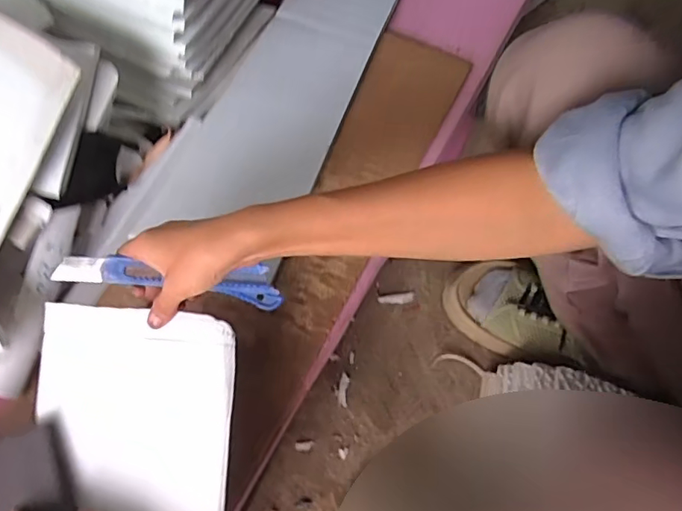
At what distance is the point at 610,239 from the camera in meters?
0.31

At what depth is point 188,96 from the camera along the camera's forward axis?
58.4 cm

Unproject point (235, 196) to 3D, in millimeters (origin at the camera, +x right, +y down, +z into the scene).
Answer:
(-114, -64, 563)

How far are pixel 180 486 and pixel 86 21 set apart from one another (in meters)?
0.47

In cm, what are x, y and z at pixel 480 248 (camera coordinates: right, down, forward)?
(8.8, -0.6, 35.5)

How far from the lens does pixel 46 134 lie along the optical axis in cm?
43.6

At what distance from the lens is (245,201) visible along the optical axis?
1.855 feet

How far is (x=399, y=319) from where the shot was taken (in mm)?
635

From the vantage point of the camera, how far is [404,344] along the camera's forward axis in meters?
0.62

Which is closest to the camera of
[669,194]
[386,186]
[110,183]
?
[669,194]

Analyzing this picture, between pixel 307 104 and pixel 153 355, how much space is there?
34.2 centimetres

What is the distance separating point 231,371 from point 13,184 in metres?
0.26

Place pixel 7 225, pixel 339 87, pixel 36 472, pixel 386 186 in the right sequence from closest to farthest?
pixel 386 186 → pixel 36 472 → pixel 7 225 → pixel 339 87

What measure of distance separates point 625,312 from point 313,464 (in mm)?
328

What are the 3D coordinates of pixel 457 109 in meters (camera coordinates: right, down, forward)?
(0.134, -0.171, 0.629)

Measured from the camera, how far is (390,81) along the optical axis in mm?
635

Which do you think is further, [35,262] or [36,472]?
[35,262]

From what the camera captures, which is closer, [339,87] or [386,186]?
[386,186]

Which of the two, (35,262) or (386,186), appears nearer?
(386,186)

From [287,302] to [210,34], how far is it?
0.30 m

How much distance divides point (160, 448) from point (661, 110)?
1.246ft

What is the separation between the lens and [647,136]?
28.0cm

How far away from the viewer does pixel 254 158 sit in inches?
22.72
